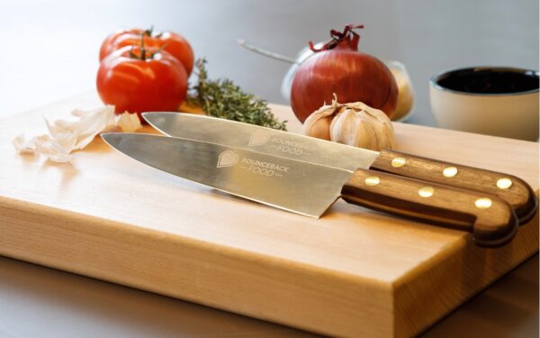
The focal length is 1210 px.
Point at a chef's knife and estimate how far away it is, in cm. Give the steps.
Location: (321, 187)
Edge pixels: (102, 136), (516, 223)
Span in pixels = √((516 - 102)² + (223 - 136)²) = 423 px
Real span ≈ 28.9 cm
Distance from the camera = focal length × real span / span in pixels = 1210 × 28.9 / 423 = 82.7 cm
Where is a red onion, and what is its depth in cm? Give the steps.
Location: (342, 77)
Edge pixels: (292, 79), (392, 76)
Span in pixels = √((392 - 292)² + (79 - 76)²) = 100 px
Real span ≈ 7.9 cm
Distance from the camera = focal length × real span / span in pixels = 1210 × 7.9 / 100 = 95.6 cm
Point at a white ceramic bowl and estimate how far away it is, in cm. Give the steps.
Location: (487, 105)
Edge pixels: (429, 95), (537, 112)
Span in pixels = √((537 - 429)² + (112 - 95)²) = 109 px
Real span ≈ 9.1 cm
Distance from the camera = focal length × real span / span in pixels = 1210 × 9.1 / 109 = 101.0 cm
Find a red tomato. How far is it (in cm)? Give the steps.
Location: (150, 41)
Edge pixels: (105, 39), (192, 50)
Span in pixels = √((192 - 105)² + (50 - 39)²) = 88 px
Real span ≈ 8.1 cm
Distance from the camera = focal length × real span / span in pixels = 1210 × 8.1 / 88 = 111.4 cm
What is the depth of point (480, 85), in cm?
104.2
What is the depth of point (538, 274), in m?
0.82
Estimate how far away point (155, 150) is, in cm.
88.0
